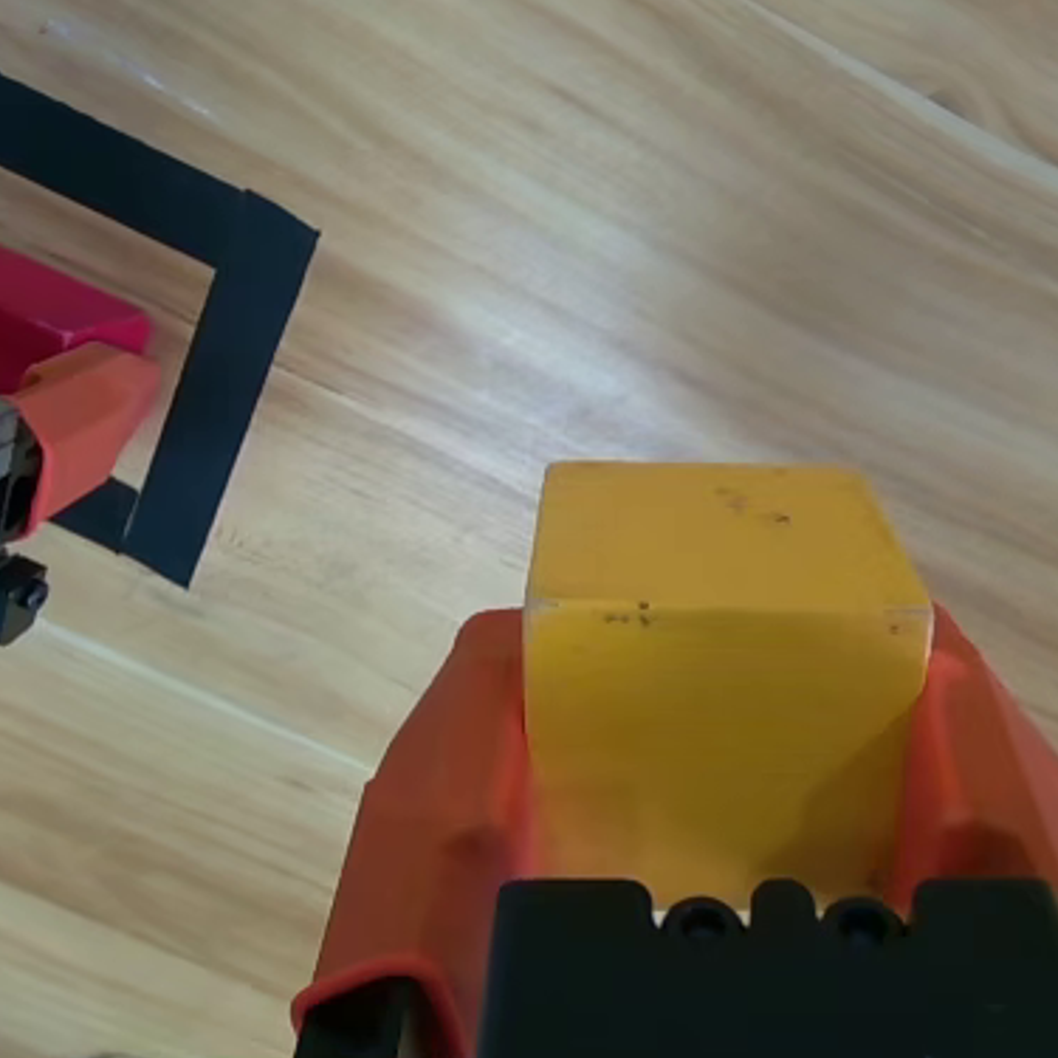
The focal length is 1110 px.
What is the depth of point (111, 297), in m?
0.26
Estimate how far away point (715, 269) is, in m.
0.26
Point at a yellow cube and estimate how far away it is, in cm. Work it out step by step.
Pixel: (729, 616)
Endpoints: (525, 681), (919, 687)
Apparent size = √((919 - 525)² + (687 - 681)²) = 394 px
Real size ≈ 4.2 cm
Distance = focal length · real size / apparent size = 1110 · 4.2 / 394 = 11.8 cm
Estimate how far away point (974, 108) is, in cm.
24.1
